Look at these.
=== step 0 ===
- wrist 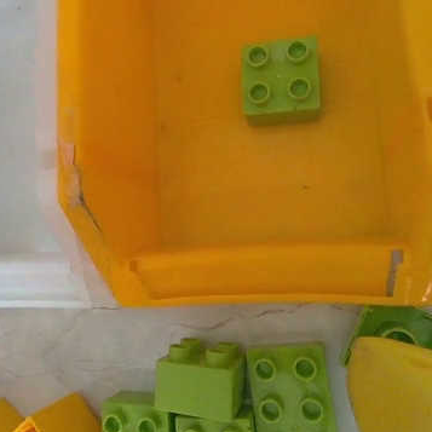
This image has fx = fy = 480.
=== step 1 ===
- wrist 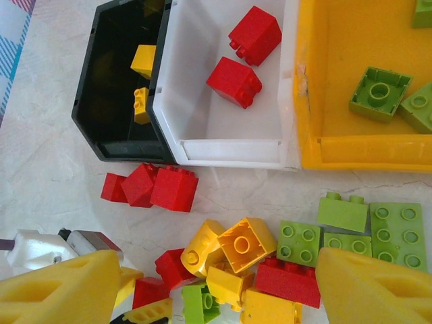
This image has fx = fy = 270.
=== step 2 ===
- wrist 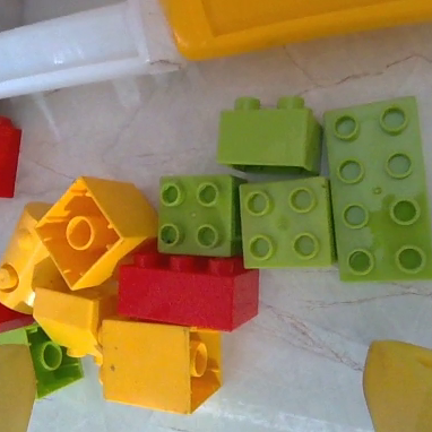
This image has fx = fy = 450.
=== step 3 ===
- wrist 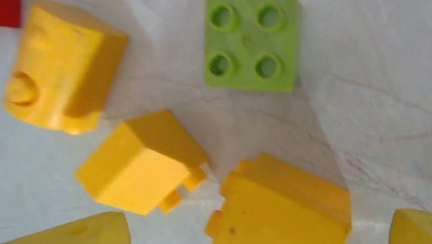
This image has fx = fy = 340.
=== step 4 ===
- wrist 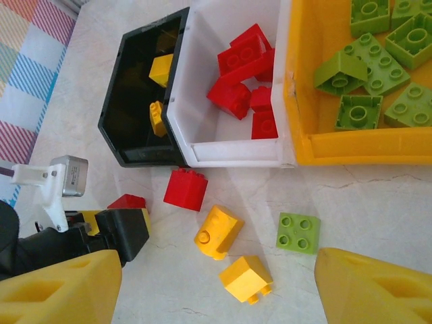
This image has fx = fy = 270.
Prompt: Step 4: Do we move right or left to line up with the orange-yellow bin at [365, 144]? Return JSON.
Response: {"estimate": "right"}

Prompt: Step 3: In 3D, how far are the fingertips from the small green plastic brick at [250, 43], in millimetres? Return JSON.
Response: {"estimate_mm": 58}

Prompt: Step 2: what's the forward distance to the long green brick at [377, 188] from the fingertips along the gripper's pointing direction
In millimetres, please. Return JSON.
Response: {"estimate_mm": 72}

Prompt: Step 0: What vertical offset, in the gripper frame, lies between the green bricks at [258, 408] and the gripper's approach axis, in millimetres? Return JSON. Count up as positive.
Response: {"up_mm": -95}

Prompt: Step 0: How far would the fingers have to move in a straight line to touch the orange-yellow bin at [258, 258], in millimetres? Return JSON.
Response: {"estimate_mm": 85}

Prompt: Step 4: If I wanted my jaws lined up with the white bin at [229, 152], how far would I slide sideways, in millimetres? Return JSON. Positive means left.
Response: {"left_mm": -14}

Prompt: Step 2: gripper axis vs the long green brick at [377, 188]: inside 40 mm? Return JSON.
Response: {"estimate": false}

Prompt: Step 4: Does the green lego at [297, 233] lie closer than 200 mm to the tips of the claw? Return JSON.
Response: {"estimate": true}

